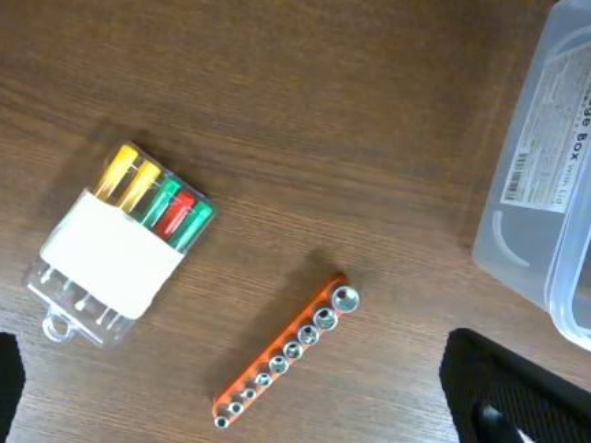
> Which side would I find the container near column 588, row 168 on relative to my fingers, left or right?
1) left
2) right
2
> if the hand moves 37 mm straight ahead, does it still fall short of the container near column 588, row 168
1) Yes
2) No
1
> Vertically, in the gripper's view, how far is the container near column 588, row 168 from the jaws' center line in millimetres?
7 mm up
